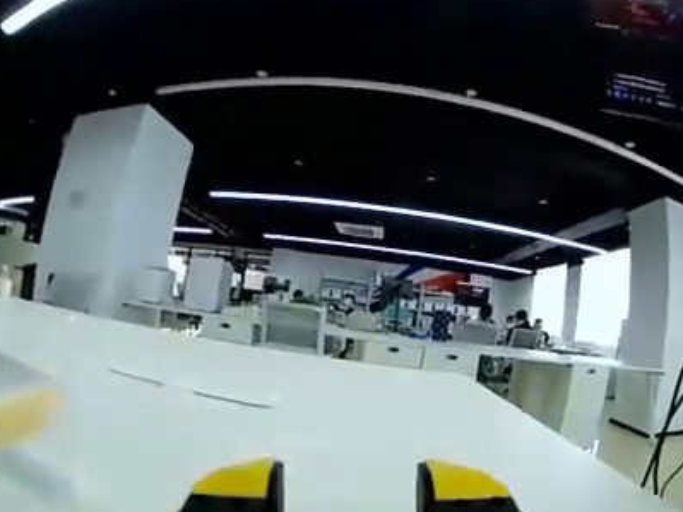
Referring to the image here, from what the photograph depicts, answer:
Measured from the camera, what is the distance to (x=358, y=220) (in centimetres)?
480.5

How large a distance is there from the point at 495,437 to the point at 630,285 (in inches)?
163.94

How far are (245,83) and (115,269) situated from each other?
1.952 meters

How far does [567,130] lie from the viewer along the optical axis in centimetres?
247.1

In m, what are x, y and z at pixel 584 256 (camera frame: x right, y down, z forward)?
(3.729, -0.130, 4.667)

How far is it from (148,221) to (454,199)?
3.679 m

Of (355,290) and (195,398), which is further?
(355,290)

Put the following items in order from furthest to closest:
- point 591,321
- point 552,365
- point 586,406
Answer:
point 591,321 → point 552,365 → point 586,406

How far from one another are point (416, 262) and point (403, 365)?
2558 millimetres

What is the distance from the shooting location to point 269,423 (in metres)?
0.402

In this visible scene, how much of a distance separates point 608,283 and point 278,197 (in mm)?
4886

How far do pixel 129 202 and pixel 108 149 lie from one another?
638 mm

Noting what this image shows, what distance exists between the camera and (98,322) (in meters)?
1.012

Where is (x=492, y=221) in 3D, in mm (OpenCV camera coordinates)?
(2132, -536, 4829)

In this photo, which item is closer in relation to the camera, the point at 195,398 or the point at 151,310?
the point at 195,398

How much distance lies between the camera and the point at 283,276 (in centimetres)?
476.2

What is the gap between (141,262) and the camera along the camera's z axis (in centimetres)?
316.5

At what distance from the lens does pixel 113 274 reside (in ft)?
9.041

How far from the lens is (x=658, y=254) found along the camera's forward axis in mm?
2749

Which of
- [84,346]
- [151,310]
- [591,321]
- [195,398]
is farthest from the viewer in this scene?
[591,321]

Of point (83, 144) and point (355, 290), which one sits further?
point (355, 290)

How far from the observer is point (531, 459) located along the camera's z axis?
1.109 ft

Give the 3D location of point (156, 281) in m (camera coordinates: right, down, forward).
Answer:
(-1.510, 0.168, 2.673)
